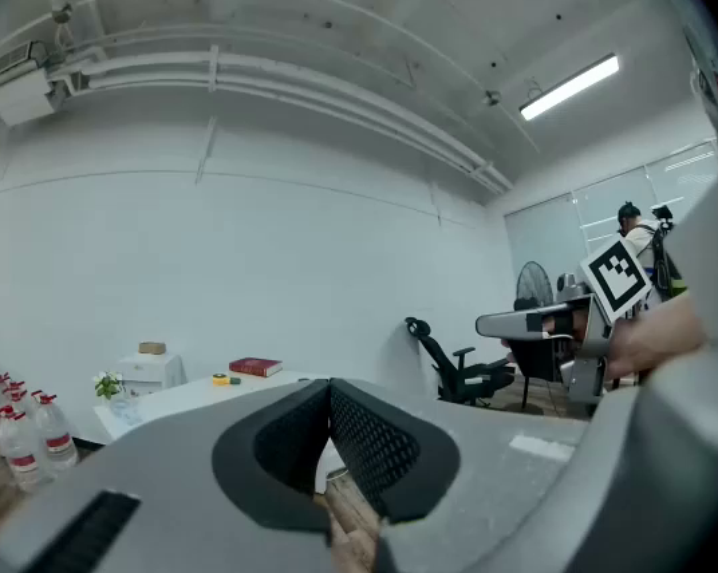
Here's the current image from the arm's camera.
the point at column 322, row 119 camera depth: 178 centimeters
the point at column 158, row 287 / the point at column 322, row 119 distance: 223 centimeters
the point at column 269, row 249 compared to the point at column 444, row 230, nearer: the point at column 269, row 249
distance between the point at column 444, row 230 and the point at column 351, row 210: 134 centimeters
the point at column 162, row 197–the point at column 457, row 334 distance: 321 centimeters
